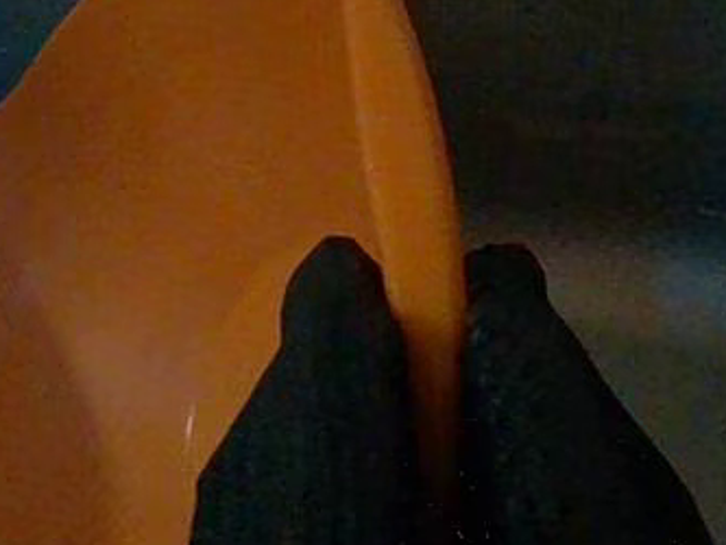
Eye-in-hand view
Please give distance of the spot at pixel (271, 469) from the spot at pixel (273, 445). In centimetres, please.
0.2 cm
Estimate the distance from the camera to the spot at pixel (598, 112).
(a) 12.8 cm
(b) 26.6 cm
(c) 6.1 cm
b
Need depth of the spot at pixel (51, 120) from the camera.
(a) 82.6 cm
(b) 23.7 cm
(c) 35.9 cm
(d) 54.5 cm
b
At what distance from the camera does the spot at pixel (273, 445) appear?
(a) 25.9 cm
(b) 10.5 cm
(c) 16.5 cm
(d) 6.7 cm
d
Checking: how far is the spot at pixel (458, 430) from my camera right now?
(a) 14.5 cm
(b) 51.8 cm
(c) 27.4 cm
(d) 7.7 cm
d
